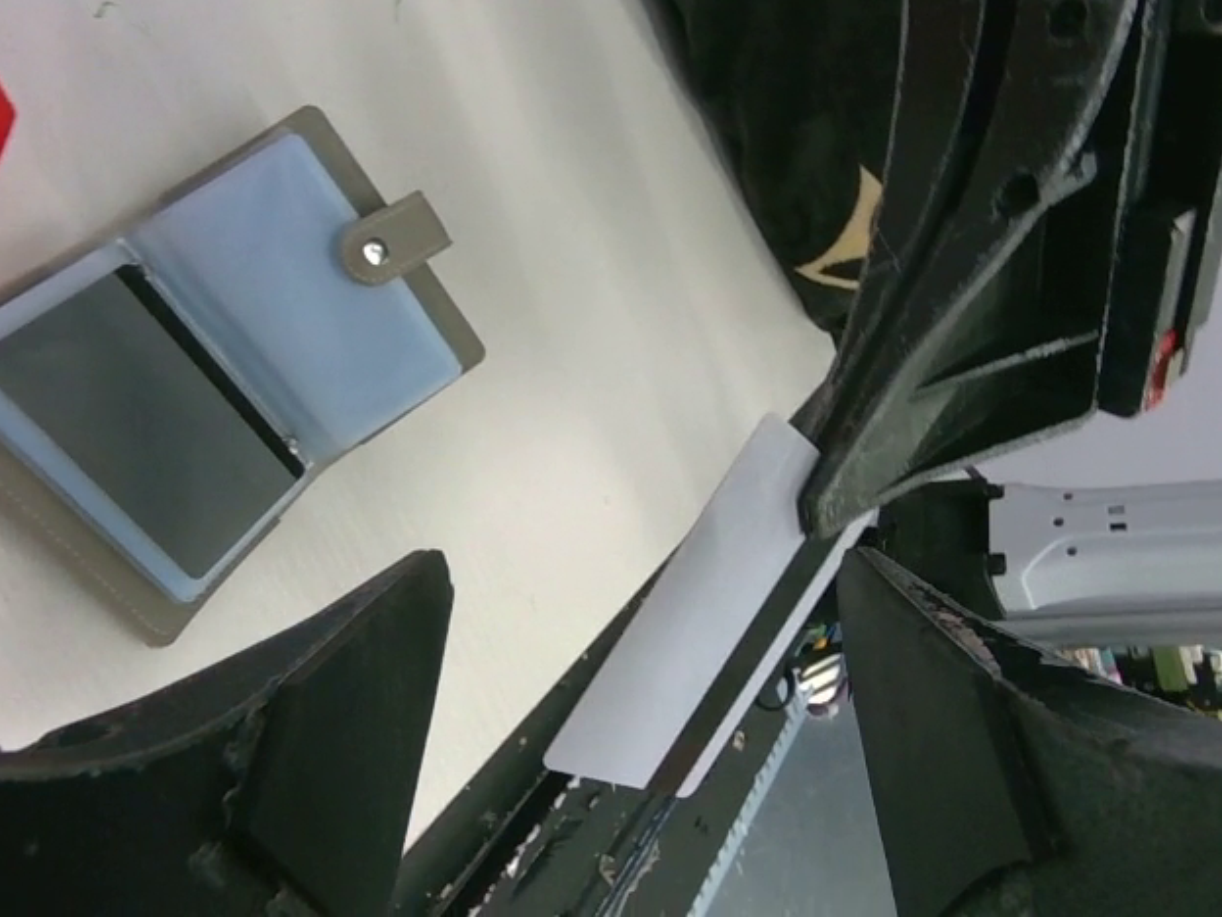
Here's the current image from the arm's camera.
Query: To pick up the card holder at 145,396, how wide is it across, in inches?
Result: Approximately 3.9 inches
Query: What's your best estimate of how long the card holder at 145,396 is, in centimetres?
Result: Approximately 14.3 centimetres
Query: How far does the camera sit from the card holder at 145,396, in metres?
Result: Approximately 0.254 metres
